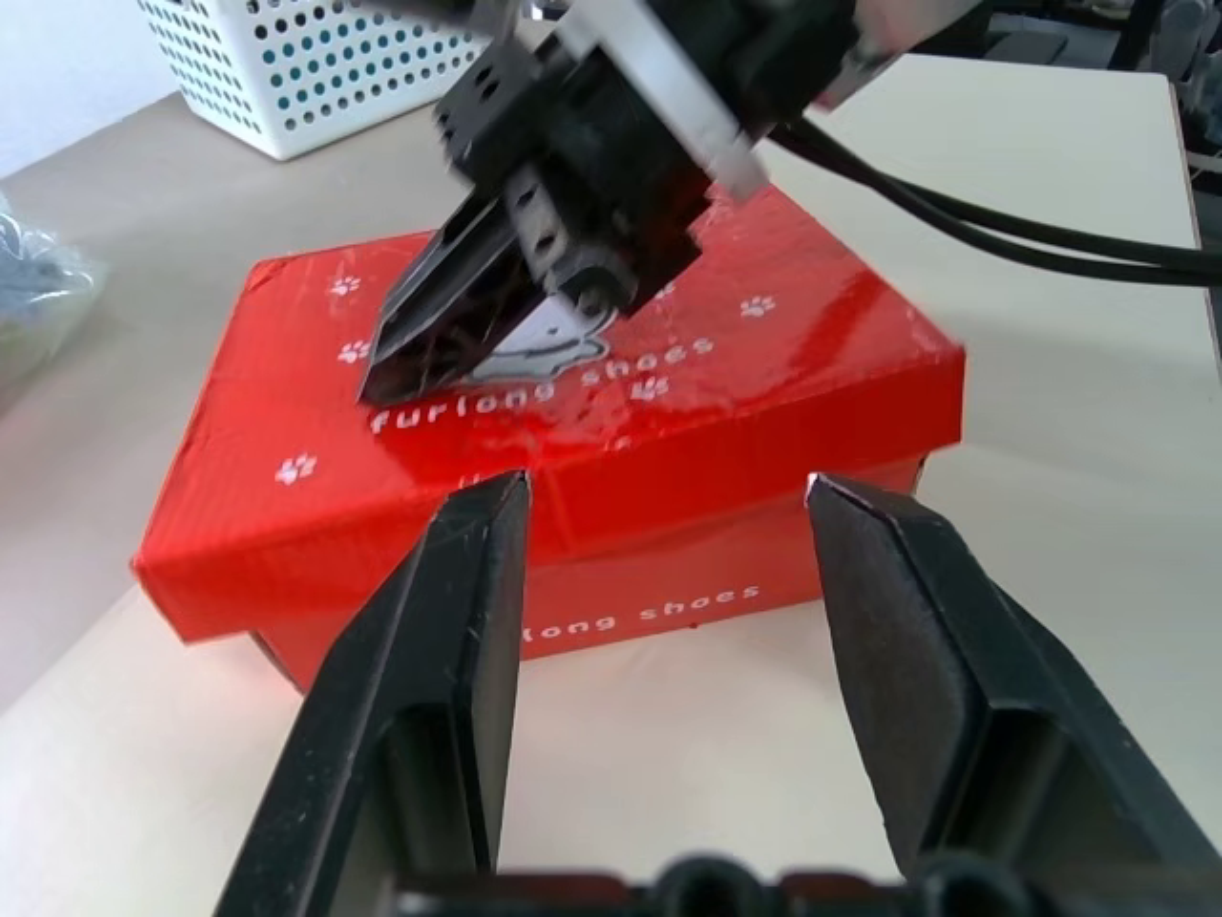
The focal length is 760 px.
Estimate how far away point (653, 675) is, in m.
0.218
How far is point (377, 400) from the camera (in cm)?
20.1
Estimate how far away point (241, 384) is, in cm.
22.2
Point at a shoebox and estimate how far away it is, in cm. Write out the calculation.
Location: (669, 430)
Edges: (162, 487), (963, 382)
Size in the image = √((963 − 162)² + (487 − 382)²) = 808 px
True size ≈ 20.3 cm
Depth = focal length × true size ÷ size in the image = 760 × 20.3 ÷ 808 = 19.1 cm
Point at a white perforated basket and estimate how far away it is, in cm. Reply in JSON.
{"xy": [291, 75], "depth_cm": 44.7}
